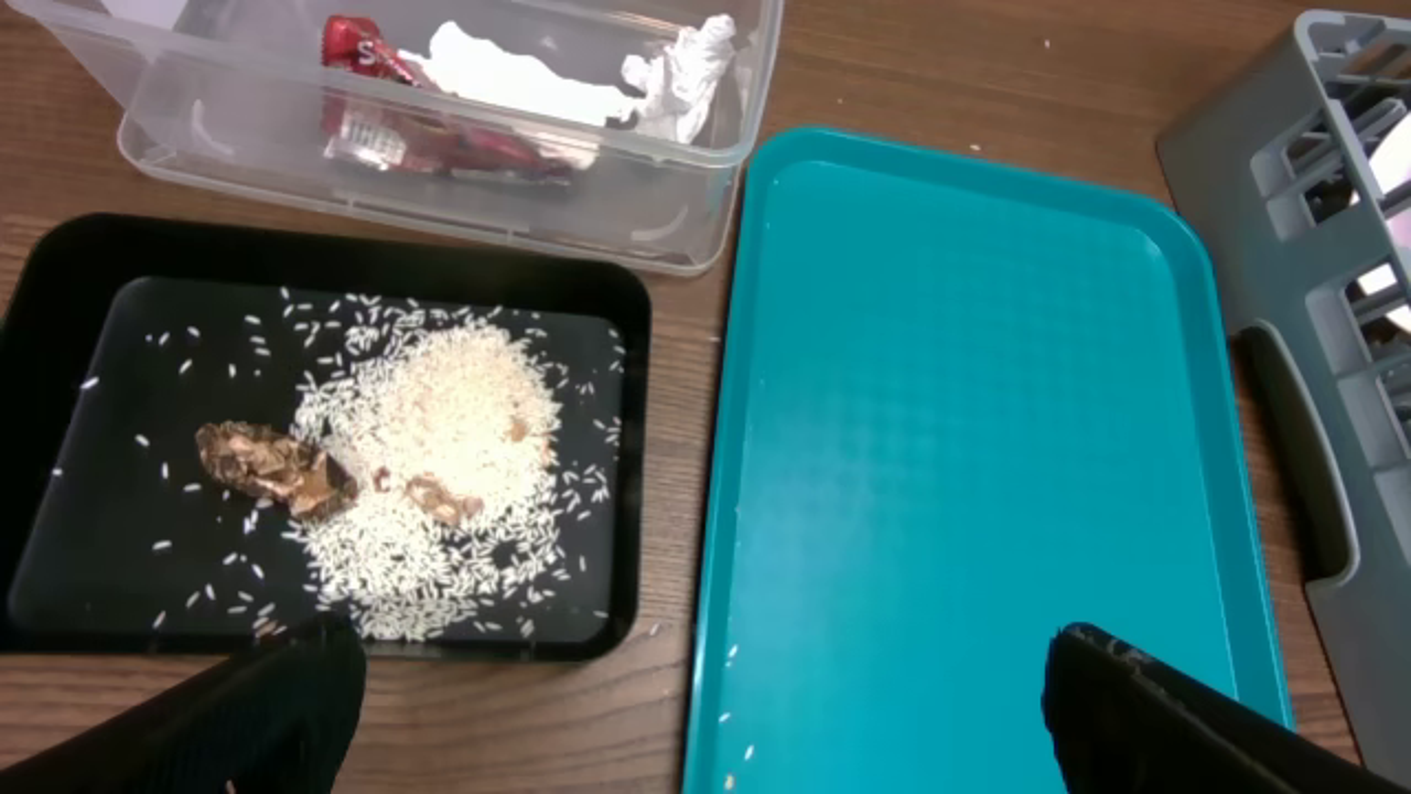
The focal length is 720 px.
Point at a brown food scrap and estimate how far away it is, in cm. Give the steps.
Pixel: (256, 462)
Edges: (200, 432), (351, 503)
Span in pixels = √((351 − 200)² + (503 − 432)²) = 167 px
Physical span ≈ 6.8 cm
Distance = focal length × physical span ÷ span in pixels = 720 × 6.8 ÷ 167 = 29.3 cm
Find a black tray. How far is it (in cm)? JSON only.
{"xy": [128, 276], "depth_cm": 34.1}
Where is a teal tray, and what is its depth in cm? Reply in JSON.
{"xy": [982, 484], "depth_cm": 38.4}
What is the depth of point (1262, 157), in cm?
43.0
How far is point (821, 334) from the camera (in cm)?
40.0
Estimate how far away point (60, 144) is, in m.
0.366
